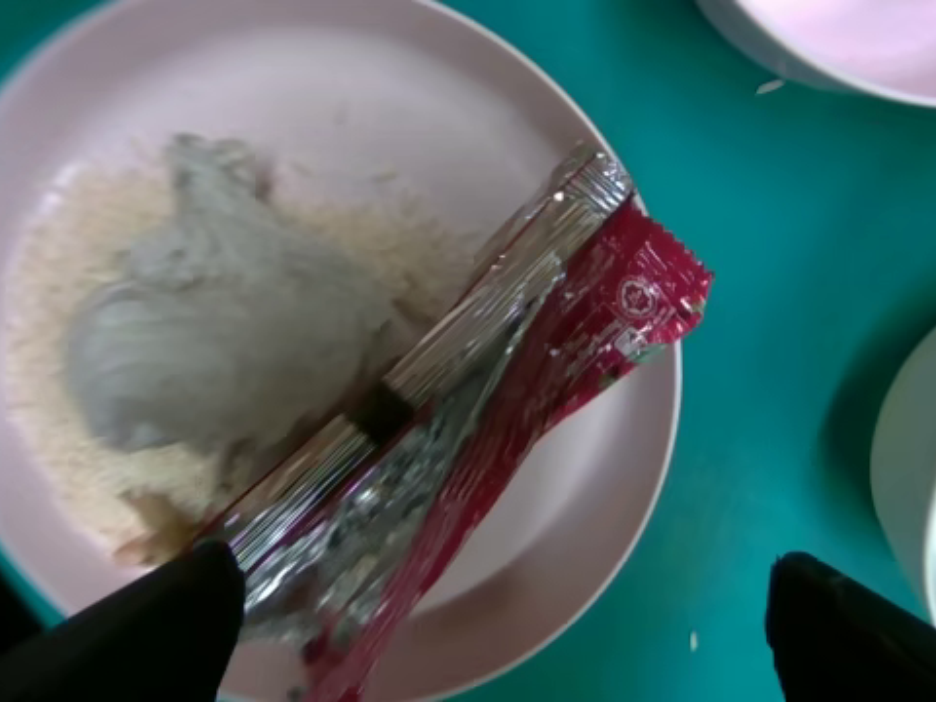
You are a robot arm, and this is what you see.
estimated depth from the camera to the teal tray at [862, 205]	16 cm
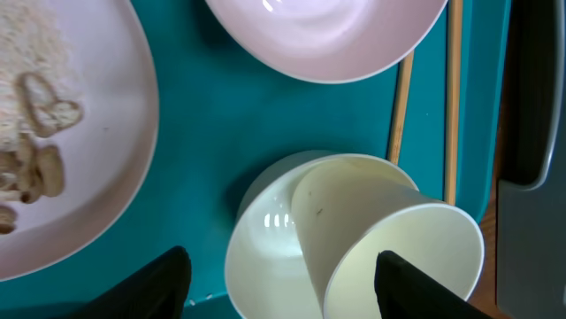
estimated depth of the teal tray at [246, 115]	17 cm
